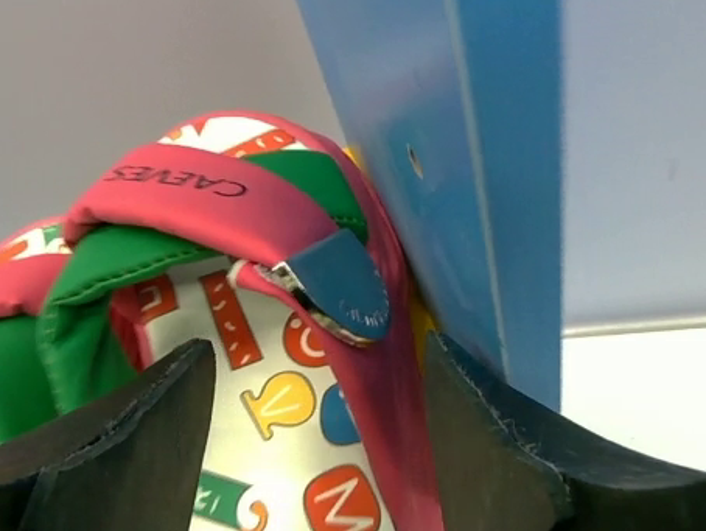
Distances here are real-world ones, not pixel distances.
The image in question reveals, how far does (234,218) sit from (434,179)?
71 millimetres

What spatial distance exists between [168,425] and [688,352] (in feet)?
1.602

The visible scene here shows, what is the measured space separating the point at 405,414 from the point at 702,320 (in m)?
0.424

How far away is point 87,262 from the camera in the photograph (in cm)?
17.5

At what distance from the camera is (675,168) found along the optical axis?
0.383 metres

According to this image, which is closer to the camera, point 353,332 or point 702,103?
point 353,332

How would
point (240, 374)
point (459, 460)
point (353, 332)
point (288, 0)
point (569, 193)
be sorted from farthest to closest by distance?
point (569, 193) > point (288, 0) > point (240, 374) > point (353, 332) > point (459, 460)

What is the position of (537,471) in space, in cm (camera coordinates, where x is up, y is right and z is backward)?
(-2.3, 2.0, -6.8)

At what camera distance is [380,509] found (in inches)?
6.58

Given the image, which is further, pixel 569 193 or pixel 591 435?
pixel 569 193

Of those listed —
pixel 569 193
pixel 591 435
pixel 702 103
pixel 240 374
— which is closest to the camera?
pixel 591 435

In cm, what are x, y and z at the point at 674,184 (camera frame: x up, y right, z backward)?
(5.1, 20.4, -39.4)

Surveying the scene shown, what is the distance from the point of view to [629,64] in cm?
32.6

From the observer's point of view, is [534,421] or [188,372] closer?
[534,421]

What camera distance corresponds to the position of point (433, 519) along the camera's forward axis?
0.553ft

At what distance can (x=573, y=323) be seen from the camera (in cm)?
52.4

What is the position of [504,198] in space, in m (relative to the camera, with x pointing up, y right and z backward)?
(0.009, 0.020, -0.083)

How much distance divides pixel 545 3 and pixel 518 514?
0.185ft

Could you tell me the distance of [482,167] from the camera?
7.9 centimetres

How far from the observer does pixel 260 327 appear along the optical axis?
0.697ft

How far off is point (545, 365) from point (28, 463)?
89 mm

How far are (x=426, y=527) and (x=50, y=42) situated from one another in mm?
301

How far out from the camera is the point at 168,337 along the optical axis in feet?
0.715
